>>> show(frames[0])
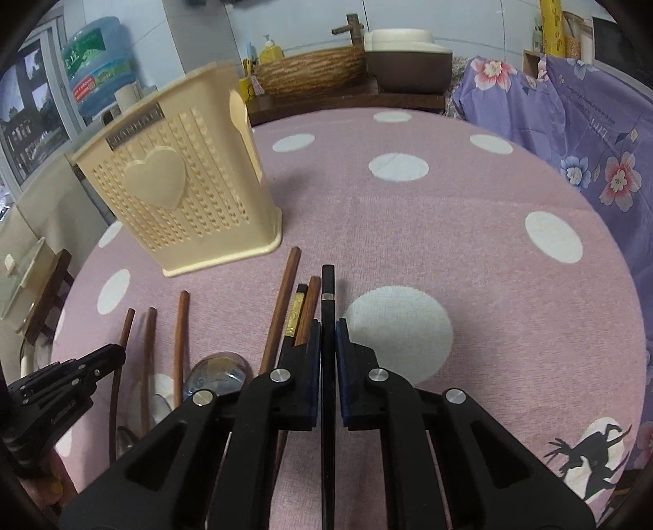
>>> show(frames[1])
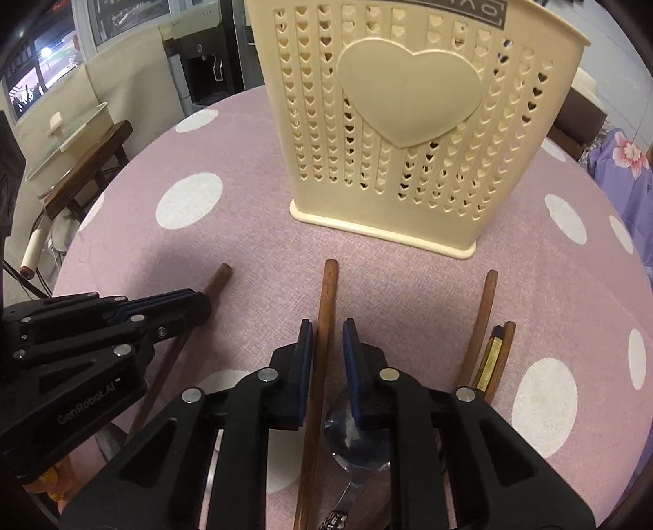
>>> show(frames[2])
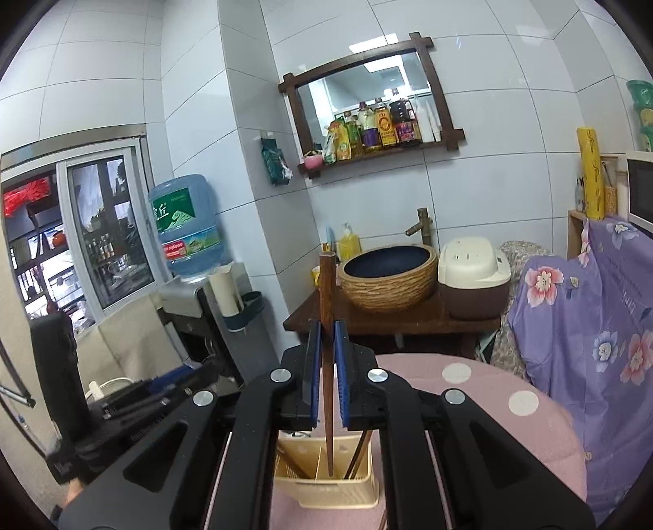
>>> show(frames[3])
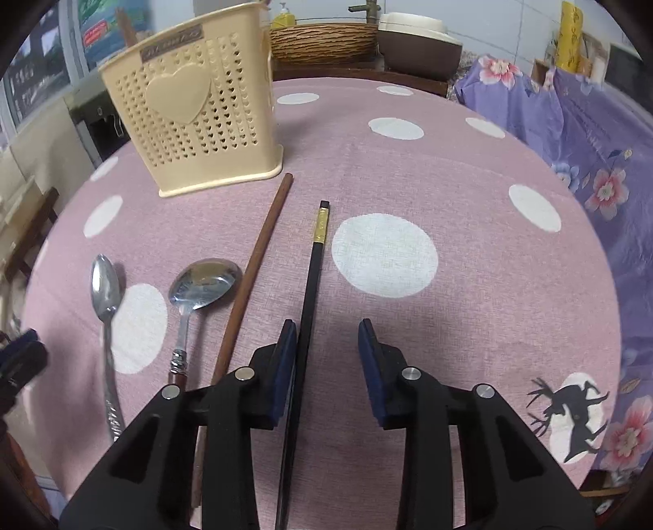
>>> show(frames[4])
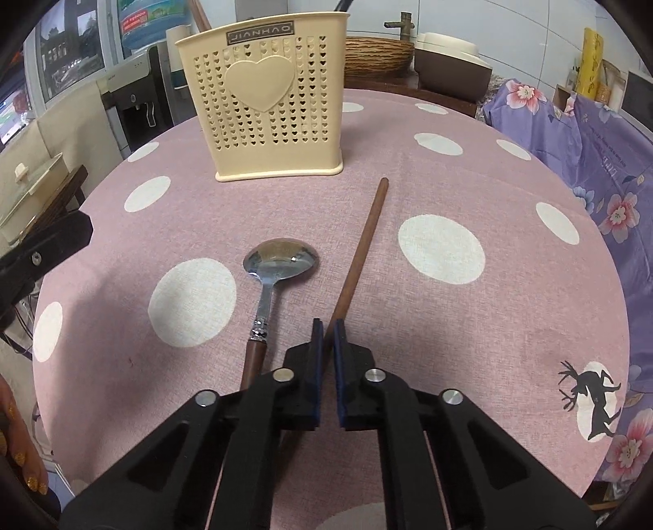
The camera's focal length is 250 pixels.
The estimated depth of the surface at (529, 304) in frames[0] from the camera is 13.1cm.
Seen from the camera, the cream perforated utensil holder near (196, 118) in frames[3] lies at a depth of 15.2cm.
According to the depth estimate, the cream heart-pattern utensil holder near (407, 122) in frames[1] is 8.8cm from the camera.
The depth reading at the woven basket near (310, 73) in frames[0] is 54.6cm.
